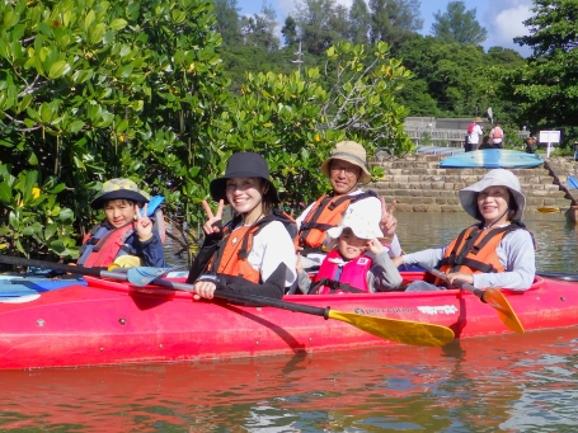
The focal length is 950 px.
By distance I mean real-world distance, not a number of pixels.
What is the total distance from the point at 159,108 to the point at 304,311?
4.13 meters

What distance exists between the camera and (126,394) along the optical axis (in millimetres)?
5490

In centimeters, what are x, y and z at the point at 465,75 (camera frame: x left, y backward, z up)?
(-860, -4751, 688)

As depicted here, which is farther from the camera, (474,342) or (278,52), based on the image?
(278,52)

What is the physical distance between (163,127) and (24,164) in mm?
2101

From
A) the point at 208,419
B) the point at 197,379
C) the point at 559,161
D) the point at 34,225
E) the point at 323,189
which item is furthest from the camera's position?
the point at 559,161

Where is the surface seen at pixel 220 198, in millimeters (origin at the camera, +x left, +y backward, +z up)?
(490, -6795, 127)

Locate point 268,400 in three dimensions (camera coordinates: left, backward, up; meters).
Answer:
(0.12, -5.43, -1.05)

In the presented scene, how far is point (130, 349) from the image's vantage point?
6.17 metres

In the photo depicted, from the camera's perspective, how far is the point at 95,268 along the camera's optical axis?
626 cm

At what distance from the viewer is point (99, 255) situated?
711 centimetres

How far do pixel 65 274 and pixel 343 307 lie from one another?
2505mm

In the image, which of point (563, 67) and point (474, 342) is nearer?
point (474, 342)

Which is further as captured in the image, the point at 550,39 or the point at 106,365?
the point at 550,39

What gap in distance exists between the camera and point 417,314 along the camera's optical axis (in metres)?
6.95

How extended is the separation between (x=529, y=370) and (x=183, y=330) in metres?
2.30

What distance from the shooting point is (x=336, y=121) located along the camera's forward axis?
11.7 m

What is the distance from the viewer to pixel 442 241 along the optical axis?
626 inches

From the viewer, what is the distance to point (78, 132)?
23.4 ft

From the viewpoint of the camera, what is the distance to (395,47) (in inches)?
2966

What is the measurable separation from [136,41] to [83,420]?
467cm

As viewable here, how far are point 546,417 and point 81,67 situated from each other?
13.0 ft

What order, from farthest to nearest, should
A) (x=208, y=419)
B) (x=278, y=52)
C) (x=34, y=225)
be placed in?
(x=278, y=52) > (x=34, y=225) > (x=208, y=419)
